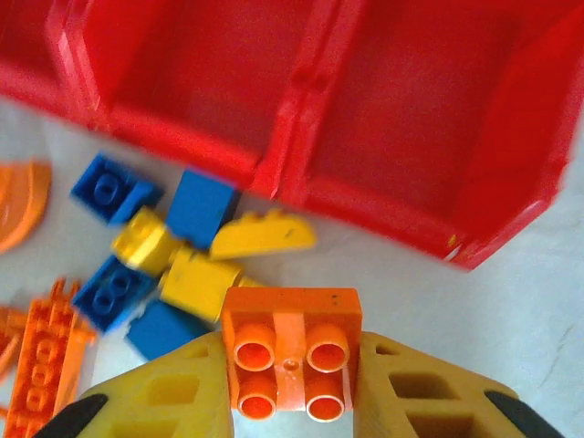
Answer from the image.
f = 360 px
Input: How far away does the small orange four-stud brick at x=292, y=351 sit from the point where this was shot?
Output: Its depth is about 8.1 cm.
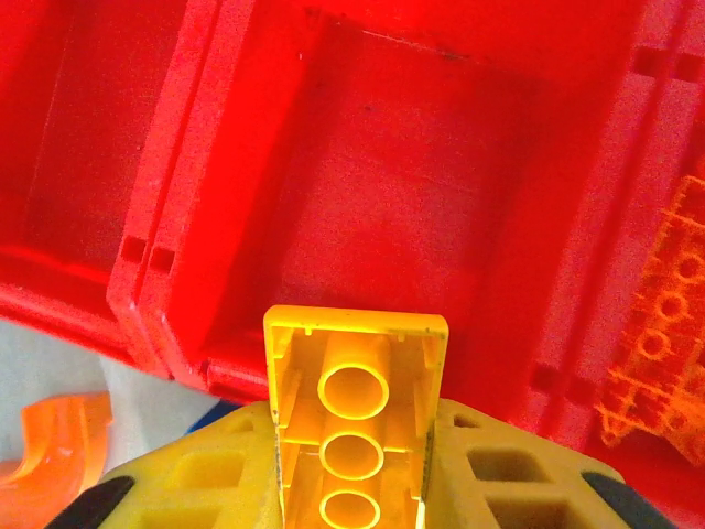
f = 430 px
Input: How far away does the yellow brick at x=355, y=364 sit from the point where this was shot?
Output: Its depth is about 7.2 cm.
